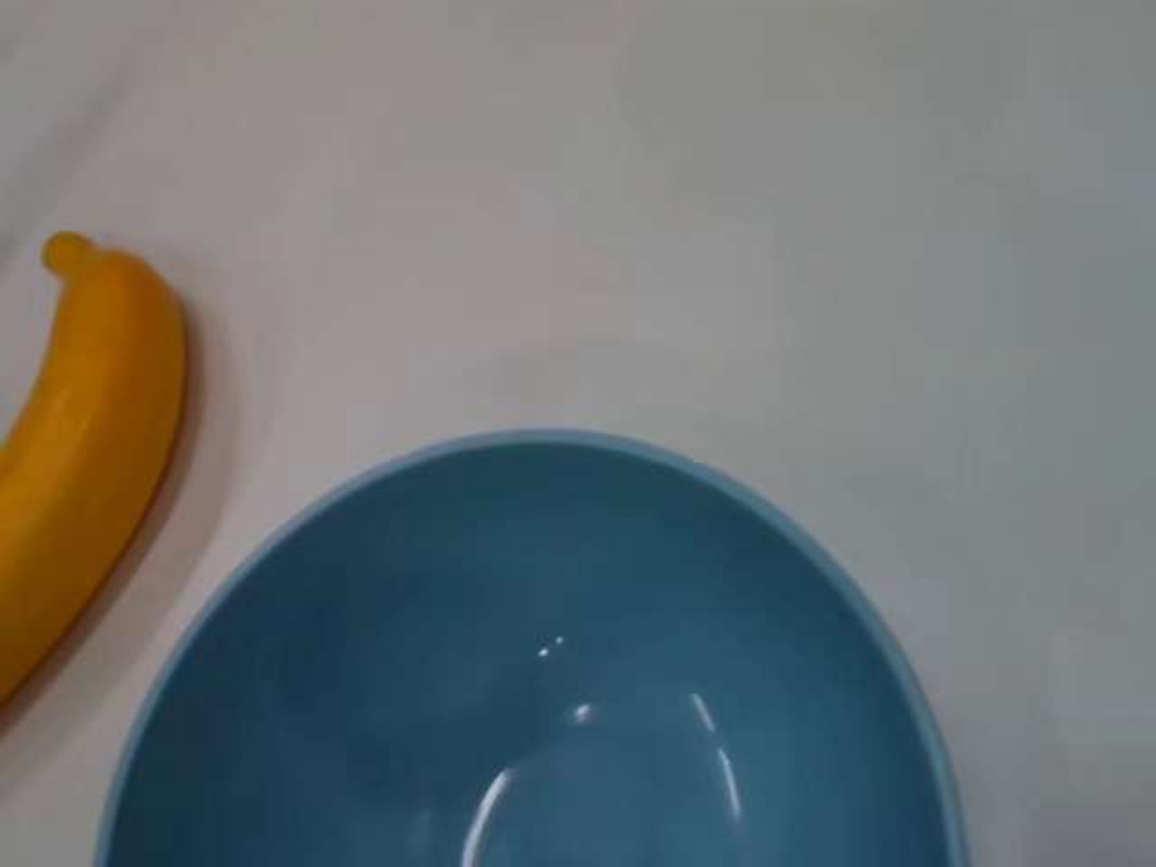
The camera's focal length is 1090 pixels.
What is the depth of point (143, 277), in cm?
32.5
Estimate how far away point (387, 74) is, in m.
0.359
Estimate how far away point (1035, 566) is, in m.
0.238
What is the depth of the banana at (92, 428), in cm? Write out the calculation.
True span ≈ 12.1 cm
Endpoints: (42, 664), (131, 252)
Apparent span = √((131 - 42)² + (664 - 252)²) = 422 px
Distance from the camera = focal length × true span / apparent span = 1090 × 12.1 / 422 = 31.3 cm
